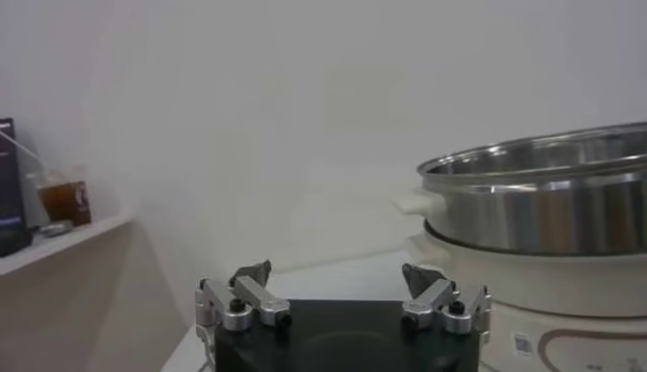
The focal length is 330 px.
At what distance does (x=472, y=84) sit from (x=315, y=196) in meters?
0.417

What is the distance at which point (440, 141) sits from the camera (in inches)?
28.67

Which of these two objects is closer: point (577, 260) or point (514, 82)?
point (577, 260)

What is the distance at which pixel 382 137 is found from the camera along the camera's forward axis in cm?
72.9

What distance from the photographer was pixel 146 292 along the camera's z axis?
2.599 ft

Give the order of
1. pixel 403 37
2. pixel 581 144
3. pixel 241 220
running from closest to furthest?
pixel 581 144 → pixel 403 37 → pixel 241 220

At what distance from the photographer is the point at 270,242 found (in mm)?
766

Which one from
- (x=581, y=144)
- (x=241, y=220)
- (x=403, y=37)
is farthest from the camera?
(x=241, y=220)

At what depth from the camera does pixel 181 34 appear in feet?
2.295

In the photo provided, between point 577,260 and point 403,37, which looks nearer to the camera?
point 577,260

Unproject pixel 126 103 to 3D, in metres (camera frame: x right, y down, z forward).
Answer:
(-0.435, -0.183, 0.724)

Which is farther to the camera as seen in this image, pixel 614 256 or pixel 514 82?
pixel 514 82

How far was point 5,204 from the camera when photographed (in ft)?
2.362

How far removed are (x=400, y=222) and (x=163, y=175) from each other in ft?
1.799

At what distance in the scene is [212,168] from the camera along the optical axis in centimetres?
74.3

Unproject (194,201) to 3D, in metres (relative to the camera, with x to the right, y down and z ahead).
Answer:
(-0.297, 0.033, 0.755)

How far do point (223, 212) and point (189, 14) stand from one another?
16.88 inches

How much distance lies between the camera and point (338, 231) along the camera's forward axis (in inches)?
29.98

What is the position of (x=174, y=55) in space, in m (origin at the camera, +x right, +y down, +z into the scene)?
(-0.323, -0.282, 0.706)

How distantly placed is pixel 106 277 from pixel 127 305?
85mm

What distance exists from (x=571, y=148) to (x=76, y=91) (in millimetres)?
947

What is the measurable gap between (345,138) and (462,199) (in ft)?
1.397

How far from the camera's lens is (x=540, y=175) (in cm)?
28.8
